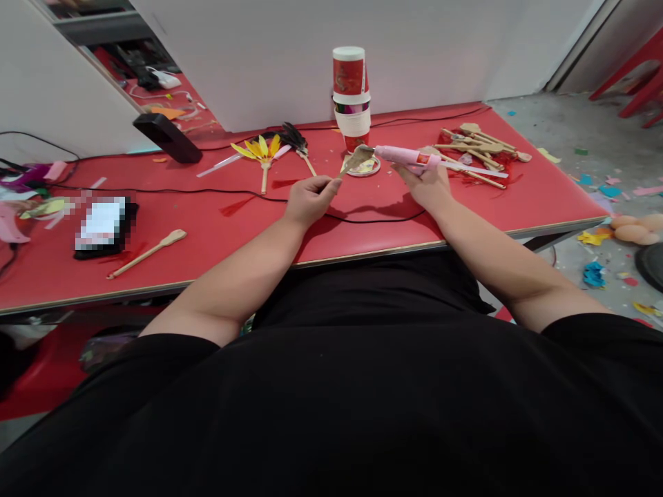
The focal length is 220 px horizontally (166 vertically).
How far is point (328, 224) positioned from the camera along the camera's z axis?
0.459m

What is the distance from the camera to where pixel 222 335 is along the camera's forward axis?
0.313m

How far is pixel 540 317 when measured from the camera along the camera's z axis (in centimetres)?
25.1

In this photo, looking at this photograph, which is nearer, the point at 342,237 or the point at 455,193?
the point at 455,193

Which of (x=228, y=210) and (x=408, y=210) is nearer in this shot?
(x=408, y=210)

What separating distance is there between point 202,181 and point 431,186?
0.538 m

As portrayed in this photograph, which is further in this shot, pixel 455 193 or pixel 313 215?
pixel 455 193

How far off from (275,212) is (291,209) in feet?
0.420

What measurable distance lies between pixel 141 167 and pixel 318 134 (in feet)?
1.561

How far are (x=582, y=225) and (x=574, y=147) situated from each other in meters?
1.773

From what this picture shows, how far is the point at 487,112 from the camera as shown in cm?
56.4

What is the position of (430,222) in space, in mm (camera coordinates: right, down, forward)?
(197, -69, 422)

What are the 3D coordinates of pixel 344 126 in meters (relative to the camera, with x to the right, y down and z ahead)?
(0.029, -0.346, 0.481)

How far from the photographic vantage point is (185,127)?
30.02 inches

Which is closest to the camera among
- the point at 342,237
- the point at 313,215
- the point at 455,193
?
the point at 313,215

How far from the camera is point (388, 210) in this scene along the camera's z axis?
0.452 m

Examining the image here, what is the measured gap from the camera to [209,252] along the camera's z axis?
496 millimetres

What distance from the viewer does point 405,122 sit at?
609 millimetres

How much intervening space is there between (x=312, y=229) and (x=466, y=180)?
0.367 metres

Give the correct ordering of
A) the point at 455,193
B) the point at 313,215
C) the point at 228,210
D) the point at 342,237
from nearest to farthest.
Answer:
the point at 313,215 < the point at 455,193 < the point at 228,210 < the point at 342,237

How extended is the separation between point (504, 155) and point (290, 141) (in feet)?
1.771

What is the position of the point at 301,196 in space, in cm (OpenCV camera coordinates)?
(-5.0, -11.9, 40.0)

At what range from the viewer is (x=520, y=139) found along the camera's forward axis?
19.34 inches
